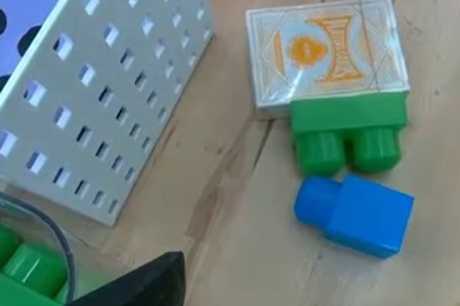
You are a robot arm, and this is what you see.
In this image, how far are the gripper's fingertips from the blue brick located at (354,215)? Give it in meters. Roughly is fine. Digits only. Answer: 0.12
